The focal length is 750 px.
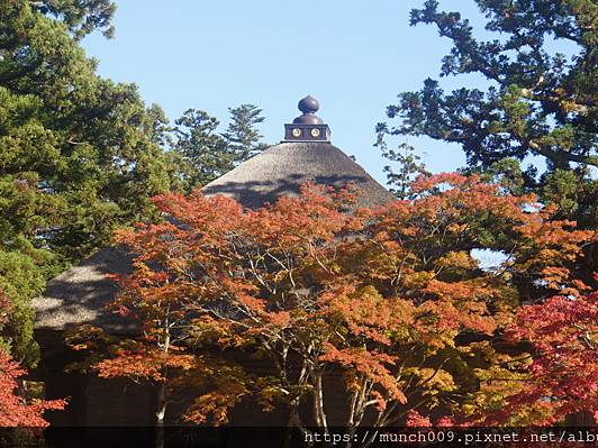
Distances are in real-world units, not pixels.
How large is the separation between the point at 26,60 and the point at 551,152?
1275 centimetres

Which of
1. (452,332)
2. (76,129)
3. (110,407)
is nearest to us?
(452,332)

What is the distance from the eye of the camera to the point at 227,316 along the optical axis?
13.4 meters

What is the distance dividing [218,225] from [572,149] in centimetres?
874

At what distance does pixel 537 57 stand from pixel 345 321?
9641 mm

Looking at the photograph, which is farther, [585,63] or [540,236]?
[585,63]

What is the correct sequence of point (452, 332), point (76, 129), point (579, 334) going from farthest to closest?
point (76, 129) → point (452, 332) → point (579, 334)

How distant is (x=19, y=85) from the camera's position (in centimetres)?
1849

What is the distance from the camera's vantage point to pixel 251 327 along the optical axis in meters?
11.7

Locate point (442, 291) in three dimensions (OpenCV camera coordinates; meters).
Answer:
(2.19, 1.03, 11.51)

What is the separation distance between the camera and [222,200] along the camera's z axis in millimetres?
12477

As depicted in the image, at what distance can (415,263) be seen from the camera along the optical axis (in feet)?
41.7

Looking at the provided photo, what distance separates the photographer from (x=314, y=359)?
39.5 feet

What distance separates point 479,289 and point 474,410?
2.03 meters

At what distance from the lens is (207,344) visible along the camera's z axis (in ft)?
46.5

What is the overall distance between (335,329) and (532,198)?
13.8 ft

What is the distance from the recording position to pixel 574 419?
15111mm

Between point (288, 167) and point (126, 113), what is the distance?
14.3ft

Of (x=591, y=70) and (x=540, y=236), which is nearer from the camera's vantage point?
(x=540, y=236)

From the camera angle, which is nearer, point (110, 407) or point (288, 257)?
point (288, 257)

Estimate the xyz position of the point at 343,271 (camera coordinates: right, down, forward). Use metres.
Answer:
(0.75, 0.80, 12.74)

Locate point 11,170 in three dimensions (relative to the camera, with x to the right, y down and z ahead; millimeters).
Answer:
(-6264, -1177, 16240)

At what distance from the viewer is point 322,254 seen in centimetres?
1287
